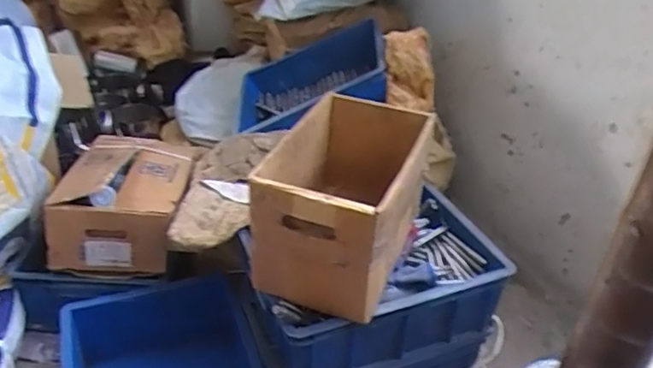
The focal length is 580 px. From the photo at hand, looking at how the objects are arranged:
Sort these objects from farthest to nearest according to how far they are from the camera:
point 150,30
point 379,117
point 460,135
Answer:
point 150,30
point 460,135
point 379,117

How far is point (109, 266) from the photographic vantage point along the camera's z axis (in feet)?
3.485

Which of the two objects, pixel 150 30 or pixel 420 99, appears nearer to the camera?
pixel 420 99

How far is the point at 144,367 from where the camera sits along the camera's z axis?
1.053m

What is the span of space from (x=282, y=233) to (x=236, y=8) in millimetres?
1230

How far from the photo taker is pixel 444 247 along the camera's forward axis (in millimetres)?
1050

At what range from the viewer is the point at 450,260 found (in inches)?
41.13

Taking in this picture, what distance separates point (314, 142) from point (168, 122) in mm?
902

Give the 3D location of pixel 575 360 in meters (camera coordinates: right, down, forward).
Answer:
(0.215, 0.152, 0.498)

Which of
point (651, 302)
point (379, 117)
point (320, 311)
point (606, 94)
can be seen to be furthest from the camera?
point (606, 94)

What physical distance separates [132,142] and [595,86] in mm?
994

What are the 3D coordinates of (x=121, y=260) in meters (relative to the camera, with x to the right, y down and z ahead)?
(-0.376, 0.141, 1.059)

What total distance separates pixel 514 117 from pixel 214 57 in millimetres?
952

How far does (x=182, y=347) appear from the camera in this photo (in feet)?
3.463

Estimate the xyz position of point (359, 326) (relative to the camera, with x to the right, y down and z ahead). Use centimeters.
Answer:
(4.8, 20.7, 83.8)

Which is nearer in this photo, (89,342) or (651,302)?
(651,302)

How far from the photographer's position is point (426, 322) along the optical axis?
920 millimetres

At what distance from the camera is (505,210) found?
1378 millimetres

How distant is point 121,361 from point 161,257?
204 mm

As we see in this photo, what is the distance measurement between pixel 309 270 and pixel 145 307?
1.319 ft

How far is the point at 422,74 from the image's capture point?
1241 millimetres

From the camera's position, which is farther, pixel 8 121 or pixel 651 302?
pixel 8 121

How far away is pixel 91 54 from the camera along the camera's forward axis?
1.896 m
